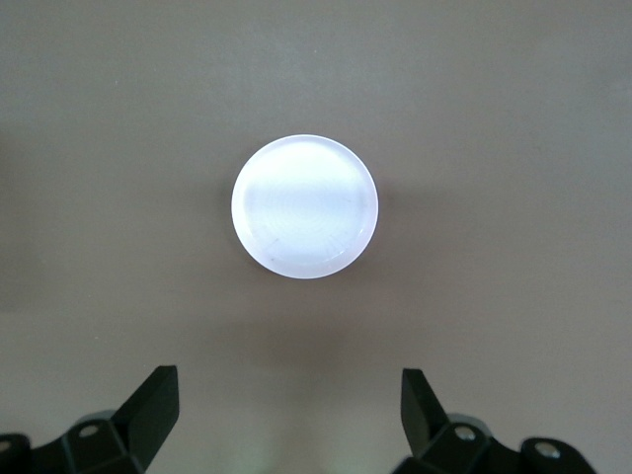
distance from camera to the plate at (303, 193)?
Approx. 19.2 inches
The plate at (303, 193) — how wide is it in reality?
Approx. 7.3 inches
